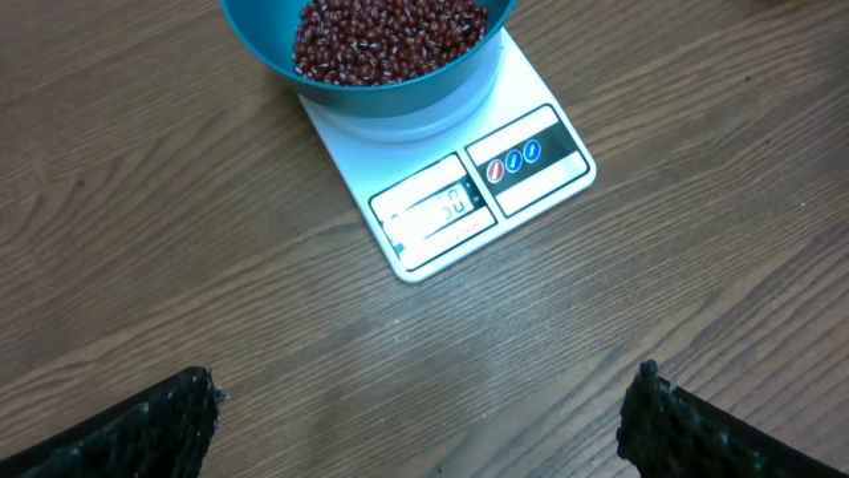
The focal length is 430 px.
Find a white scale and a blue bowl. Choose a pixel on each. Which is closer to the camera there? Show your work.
White scale: at (458, 167), depth: about 28.4 cm
Blue bowl: at (263, 20), depth: about 25.7 cm
Comparison: 25.7 < 28.4
Closer to the camera: blue bowl
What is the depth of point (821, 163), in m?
0.297
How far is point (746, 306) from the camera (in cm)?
27.6
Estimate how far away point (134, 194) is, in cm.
31.2
